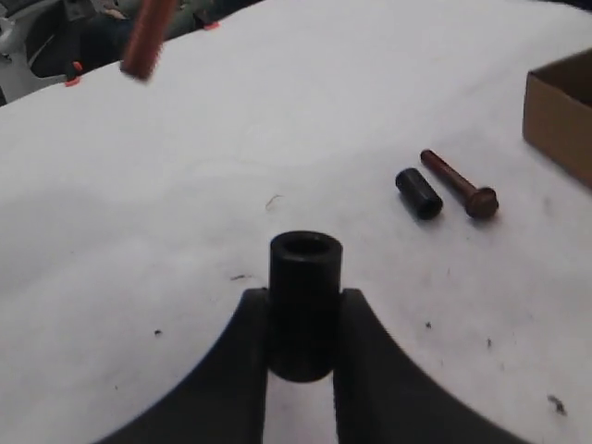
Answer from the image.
> Distance of the sleeve located at x=305, y=273 from camera < 2 inches?
A. No B. Yes
A
> Please identify which of the point at x=554, y=59 and the point at x=332, y=388 is nearest the camera.
A. the point at x=554, y=59 B. the point at x=332, y=388
B
> Depth estimate for the point at x=3, y=377, please.
A. 16.3 inches B. 25.6 inches C. 10.4 inches D. 40.1 inches
C
> Give the depth of the point at x=270, y=69 relative to the camera.
A. 11.6 inches B. 20.4 inches C. 35.9 inches
B
> Is distance camera to the point at x=572, y=315 smaller than 7 inches?
A. Yes B. No
B
> Depth to the point at x=421, y=270, please.
A. 19.0 inches B. 5.9 inches C. 10.6 inches
C
> Tell me how far into the scene the point at x=522, y=129 sits, measured from the camera.
A. 13.9 inches B. 2.0 inches C. 3.8 inches D. 7.3 inches
A
